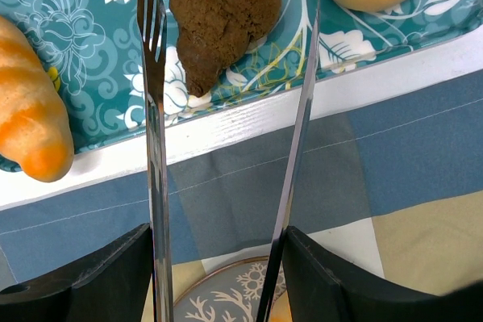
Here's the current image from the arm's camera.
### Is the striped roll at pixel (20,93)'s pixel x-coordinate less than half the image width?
yes

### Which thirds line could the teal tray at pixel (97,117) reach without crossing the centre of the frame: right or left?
left

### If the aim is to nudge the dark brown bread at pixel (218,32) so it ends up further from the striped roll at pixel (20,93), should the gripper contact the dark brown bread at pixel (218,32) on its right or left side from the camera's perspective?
left

